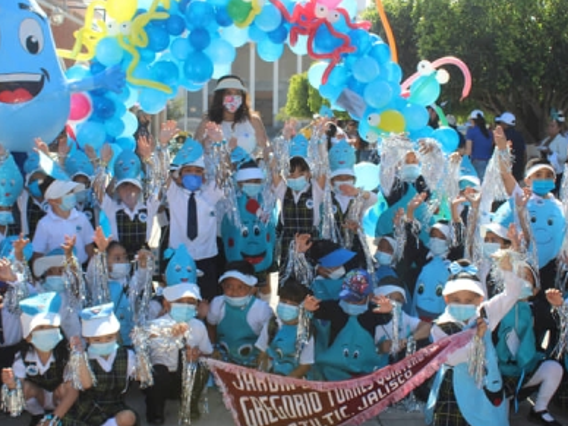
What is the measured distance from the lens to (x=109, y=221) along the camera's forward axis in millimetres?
5063

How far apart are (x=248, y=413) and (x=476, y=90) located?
13.3 metres

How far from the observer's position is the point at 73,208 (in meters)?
4.74

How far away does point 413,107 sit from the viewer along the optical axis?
18.5ft

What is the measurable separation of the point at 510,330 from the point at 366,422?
3.27 feet

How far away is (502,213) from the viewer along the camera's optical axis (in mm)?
4518

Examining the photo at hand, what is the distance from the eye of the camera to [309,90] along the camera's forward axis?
31.2m

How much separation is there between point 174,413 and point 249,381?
1.83 ft

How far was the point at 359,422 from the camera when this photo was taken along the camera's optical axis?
3968 millimetres

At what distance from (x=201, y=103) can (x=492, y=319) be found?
2138 inches

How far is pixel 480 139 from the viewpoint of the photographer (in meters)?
9.04

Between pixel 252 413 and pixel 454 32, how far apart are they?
42.9ft

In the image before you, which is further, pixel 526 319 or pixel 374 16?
pixel 374 16

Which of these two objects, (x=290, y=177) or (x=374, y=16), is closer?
(x=290, y=177)

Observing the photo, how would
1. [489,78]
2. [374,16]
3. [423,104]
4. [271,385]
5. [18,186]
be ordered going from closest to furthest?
1. [271,385]
2. [18,186]
3. [423,104]
4. [489,78]
5. [374,16]

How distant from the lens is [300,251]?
4655 mm

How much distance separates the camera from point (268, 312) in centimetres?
458

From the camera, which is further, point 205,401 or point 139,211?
point 139,211

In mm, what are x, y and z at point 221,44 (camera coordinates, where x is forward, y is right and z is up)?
(5612, -489, 1321)

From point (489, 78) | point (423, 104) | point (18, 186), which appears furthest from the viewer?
point (489, 78)

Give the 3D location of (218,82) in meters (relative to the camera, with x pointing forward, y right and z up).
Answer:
(5.59, -0.51, 1.02)

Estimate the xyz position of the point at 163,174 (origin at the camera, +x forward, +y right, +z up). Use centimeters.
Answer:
(502, -85, 27)

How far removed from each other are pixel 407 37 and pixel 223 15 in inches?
499
